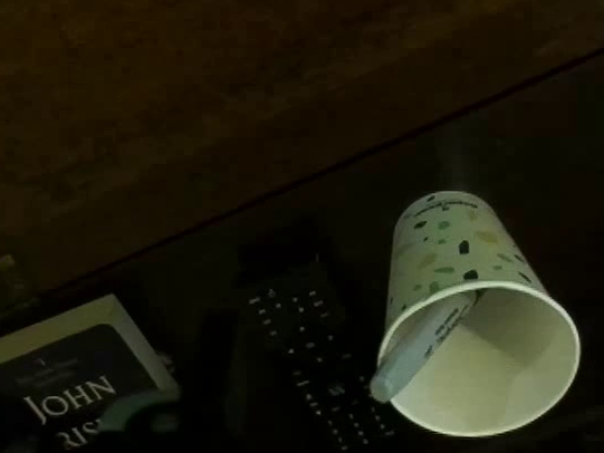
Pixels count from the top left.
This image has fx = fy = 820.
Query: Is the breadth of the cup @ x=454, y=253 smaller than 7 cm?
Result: No.
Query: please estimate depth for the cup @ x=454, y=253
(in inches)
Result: Depth: 14.6 in.
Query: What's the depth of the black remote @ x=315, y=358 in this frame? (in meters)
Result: That's 0.471 m.
